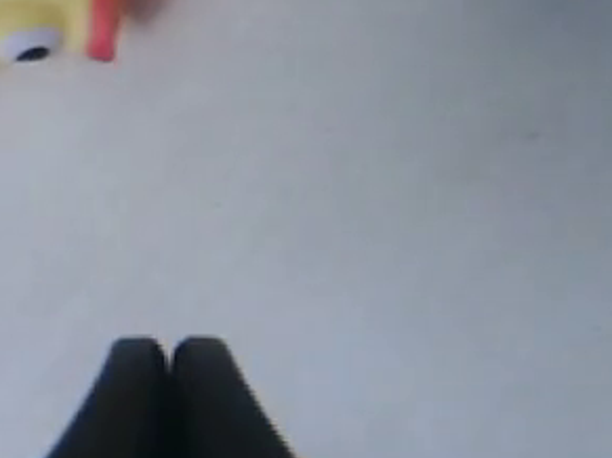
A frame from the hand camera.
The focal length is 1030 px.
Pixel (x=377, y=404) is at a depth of 7.9 in.
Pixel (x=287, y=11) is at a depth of 7.7 in.
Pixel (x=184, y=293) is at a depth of 8.0 in.
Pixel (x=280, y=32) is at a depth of 7.7 in.
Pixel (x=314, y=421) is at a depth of 7.9 in.
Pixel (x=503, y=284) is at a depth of 7.7 in.
